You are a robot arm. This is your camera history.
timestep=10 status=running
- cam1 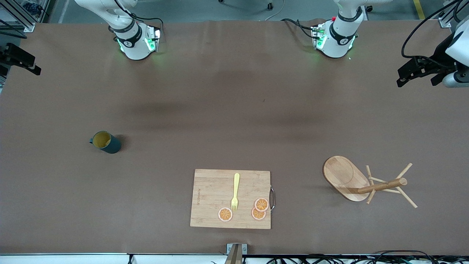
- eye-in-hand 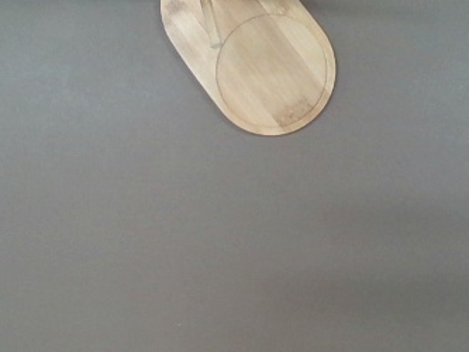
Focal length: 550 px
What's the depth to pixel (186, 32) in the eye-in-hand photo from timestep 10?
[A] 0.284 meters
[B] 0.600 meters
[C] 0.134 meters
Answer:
B
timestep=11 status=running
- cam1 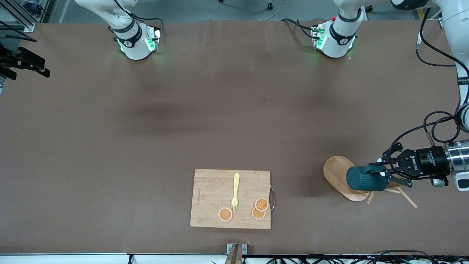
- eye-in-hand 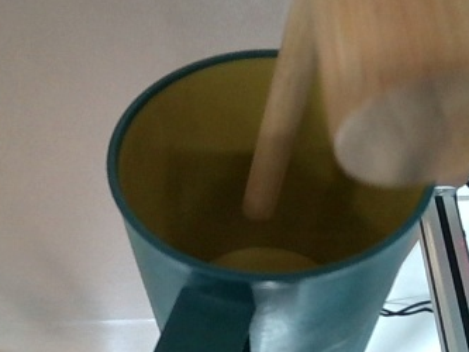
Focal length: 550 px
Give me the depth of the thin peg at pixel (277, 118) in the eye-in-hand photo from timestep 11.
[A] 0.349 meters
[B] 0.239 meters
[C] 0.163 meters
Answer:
C
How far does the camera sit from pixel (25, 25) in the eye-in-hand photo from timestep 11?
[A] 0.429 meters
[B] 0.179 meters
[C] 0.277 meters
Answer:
A
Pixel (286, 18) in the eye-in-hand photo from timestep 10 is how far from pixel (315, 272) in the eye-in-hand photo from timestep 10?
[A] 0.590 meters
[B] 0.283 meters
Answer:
B
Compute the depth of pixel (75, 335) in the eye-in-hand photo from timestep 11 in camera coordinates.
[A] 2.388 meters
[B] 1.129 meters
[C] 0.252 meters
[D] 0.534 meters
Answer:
B
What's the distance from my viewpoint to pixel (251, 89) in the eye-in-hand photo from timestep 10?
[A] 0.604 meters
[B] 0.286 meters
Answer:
A
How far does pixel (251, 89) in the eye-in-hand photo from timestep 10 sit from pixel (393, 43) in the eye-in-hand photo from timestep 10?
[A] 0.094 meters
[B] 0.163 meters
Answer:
B
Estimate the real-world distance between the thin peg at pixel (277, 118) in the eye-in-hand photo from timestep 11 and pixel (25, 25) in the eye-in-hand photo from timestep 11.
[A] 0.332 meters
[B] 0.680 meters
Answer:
A
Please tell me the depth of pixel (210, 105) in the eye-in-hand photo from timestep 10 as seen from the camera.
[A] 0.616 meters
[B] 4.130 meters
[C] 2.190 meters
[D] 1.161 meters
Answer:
A
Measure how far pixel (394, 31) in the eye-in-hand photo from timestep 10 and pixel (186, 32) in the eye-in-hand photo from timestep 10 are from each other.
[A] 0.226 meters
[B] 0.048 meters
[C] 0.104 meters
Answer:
A
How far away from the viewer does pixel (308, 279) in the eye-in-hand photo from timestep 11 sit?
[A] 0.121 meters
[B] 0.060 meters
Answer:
A
